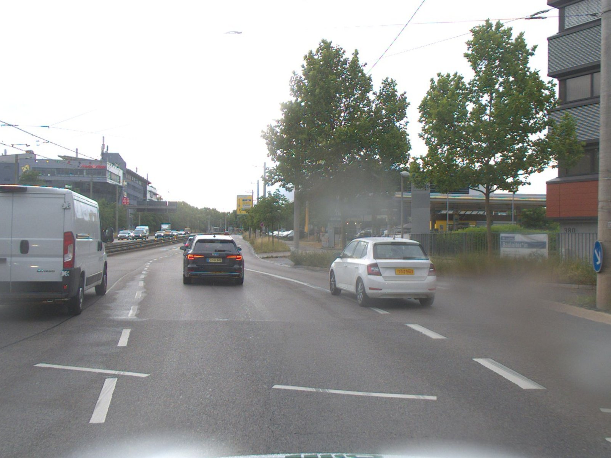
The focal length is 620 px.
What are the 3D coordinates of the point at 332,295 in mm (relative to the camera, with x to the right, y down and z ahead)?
(688, 1611, 15755)

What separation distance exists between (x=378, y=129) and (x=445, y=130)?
438 inches

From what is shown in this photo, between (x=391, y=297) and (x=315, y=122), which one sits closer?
(x=391, y=297)

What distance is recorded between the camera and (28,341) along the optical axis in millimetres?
9164

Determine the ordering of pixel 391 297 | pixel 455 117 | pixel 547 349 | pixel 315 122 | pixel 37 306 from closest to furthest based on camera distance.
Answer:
pixel 547 349
pixel 37 306
pixel 391 297
pixel 455 117
pixel 315 122

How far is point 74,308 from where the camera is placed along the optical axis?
415 inches

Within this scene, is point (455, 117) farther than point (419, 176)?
No

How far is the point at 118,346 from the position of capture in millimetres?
8475

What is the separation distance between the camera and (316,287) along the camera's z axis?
17827 millimetres

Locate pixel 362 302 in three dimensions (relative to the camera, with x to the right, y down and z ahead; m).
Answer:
(1.32, 1.60, 14.17)

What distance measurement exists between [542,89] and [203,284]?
12790mm

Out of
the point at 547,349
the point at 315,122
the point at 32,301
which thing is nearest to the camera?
the point at 547,349

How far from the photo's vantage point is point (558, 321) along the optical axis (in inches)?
432

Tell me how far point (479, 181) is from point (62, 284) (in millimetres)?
15893

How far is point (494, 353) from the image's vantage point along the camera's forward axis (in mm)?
8059

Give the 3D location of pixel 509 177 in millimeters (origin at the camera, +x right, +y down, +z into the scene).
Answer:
(7324, -1765, 22148)

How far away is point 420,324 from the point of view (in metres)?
10.7

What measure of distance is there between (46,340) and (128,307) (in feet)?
12.8

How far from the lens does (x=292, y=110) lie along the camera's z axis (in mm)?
30529

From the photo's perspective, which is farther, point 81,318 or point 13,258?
point 81,318

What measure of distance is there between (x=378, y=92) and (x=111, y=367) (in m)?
25.7

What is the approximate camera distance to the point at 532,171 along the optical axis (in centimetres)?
2119

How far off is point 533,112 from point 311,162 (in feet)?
41.3
